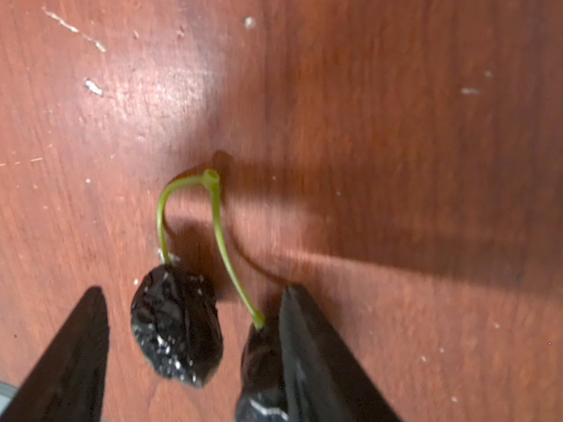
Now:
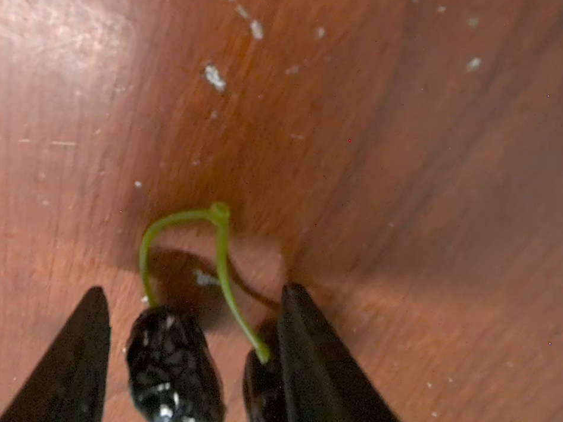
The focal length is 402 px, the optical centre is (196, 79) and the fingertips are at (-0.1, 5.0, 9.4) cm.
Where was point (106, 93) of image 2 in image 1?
[43, 116]
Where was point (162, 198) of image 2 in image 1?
[106, 187]
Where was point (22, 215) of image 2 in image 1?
[36, 220]
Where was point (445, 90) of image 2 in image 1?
[242, 50]
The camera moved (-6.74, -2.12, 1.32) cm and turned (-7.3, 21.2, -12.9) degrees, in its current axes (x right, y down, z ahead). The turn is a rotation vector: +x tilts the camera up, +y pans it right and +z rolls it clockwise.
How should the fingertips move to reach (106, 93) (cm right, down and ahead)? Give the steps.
Match in image 1: (43, 116)
Lens distortion: small
Without the rotation = (43, 116) rotated by (7.3, -21.2, 12.9) degrees = (-165, 3)
Shift in x = -165 - 106 = -271 px
Pixels from centre = -165 - 196 = -361 px
Depth = (focal length * move right - pixels from centre * move ahead) / shift = (402 * (-6.74) - (-361) * 1.32) / (-271) = (-2709.48 - (-476.52)) / (-271) = -2232.96 / (-271) = 8.2 cm
Right of the camera = (x - centre x) * depth / focal length = (106 - 196) * 8.2 / 402 = -1.8 cm
Down from the camera = (y - centre y) * depth / focal length = (93 - 79) * 8.2 / 402 = 0.3 cm
Offset = (right, down, depth) - fingertips = (-1.8, 0.3, 8.2) - (-0.1, 5.0, 9.4) = (-1.7, -4.7, -1.2) cm
If I closed now, would that point be between the fingertips? no
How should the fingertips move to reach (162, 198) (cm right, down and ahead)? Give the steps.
Match in image 1: (106, 187)
Lens distortion: small
Without the rotation = (106, 187) rotated by (7.3, -21.2, 12.9) degrees = (-89, 103)
Shift in x = -89 - 162 = -251 px
Pixels from centre = -89 - 196 = -285 px
Depth = (focal length * move right - pixels from centre * move ahead) / shift = (402 * (-6.74) - (-285) * 1.32) / (-251) = (-2709.48 - (-376.2)) / (-251) = -2333.28 / (-251) = 9.3 cm
Right of the camera = (x - centre x) * depth / focal length = (162 - 196) * 9.3 / 402 = -0.8 cm
Down from the camera = (y - centre y) * depth / focal length = (198 - 79) * 9.3 / 402 = 2.8 cm
Offset = (right, down, depth) - fingertips = (-0.8, 2.8, 9.3) - (-0.1, 5.0, 9.4) = (-0.7, -2.2, -0.1) cm
If I closed now, would that point be between the fingertips? no
